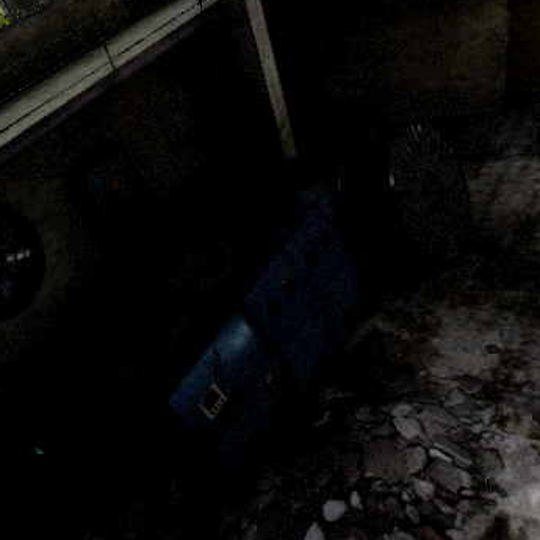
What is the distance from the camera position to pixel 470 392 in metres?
6.36

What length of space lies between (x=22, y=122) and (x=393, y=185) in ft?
16.6

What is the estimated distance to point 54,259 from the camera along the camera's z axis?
31.4ft

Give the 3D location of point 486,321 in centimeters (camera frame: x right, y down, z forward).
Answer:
(283, 76, 724)

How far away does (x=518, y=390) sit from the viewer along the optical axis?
6.24 m

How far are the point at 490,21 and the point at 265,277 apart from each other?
799 cm

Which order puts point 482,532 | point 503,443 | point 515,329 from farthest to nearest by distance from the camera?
1. point 515,329
2. point 503,443
3. point 482,532

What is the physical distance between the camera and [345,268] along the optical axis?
7.36 meters

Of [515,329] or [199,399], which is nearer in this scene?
[199,399]

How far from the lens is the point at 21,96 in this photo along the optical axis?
8.56 m

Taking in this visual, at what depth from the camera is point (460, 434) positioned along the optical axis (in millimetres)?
5892

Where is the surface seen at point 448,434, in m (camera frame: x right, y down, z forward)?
(1.95, 1.88, 5.80)

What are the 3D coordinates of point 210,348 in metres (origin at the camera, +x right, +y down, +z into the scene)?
(-0.69, 0.91, 5.55)

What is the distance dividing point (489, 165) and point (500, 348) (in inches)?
188

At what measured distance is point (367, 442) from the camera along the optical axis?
18.3ft

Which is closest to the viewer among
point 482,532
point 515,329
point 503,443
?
point 482,532

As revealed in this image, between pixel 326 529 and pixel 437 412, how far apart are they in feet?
6.28

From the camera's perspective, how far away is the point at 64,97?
7122 millimetres

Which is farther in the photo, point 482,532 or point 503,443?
point 503,443

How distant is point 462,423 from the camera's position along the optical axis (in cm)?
603

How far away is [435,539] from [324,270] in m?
3.46

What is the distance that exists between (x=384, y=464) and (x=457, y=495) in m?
0.75

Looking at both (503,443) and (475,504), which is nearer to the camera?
(475,504)
